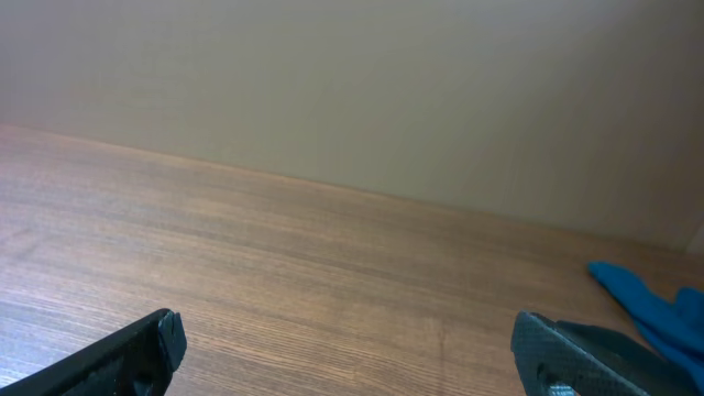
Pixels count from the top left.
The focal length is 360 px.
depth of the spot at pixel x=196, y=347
301 mm.
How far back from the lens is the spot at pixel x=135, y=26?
573 mm.
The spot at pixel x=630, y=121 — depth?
536 mm.
